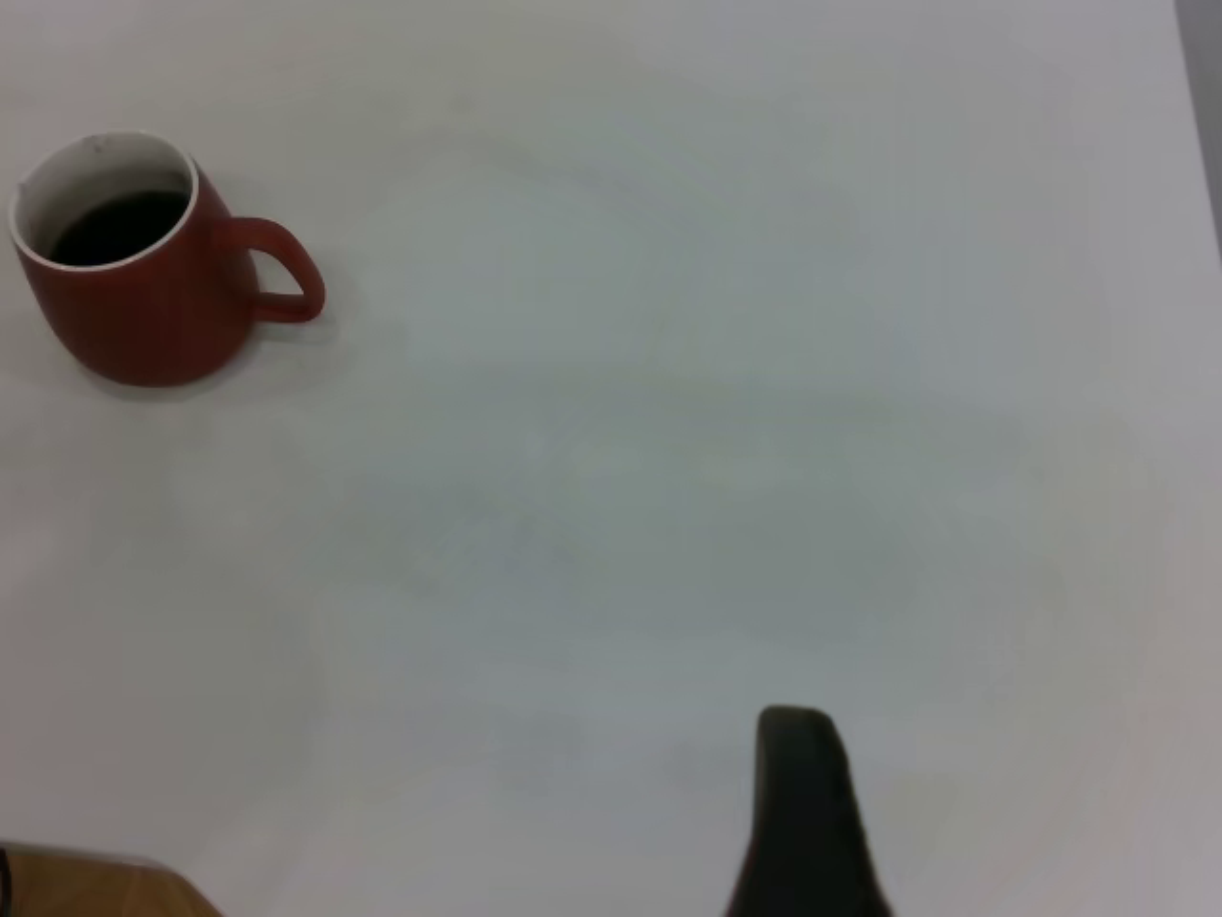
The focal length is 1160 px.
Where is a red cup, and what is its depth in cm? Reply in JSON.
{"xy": [144, 316], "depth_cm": 51.2}
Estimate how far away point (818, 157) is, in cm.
64.0
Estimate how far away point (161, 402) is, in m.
0.556
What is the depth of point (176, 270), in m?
0.503
